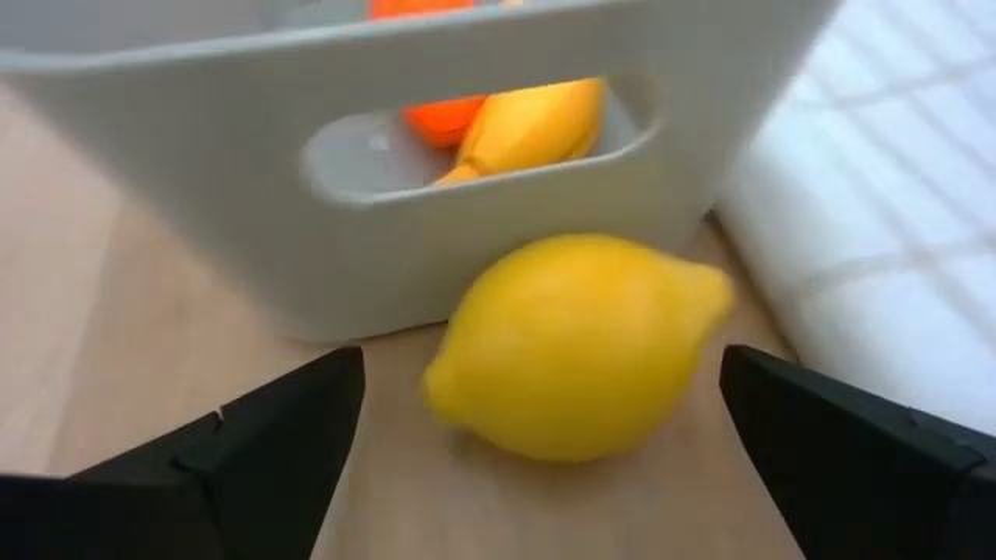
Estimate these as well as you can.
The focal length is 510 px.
A gripper closing on the lemon needs an opening of about 1.7 inches.
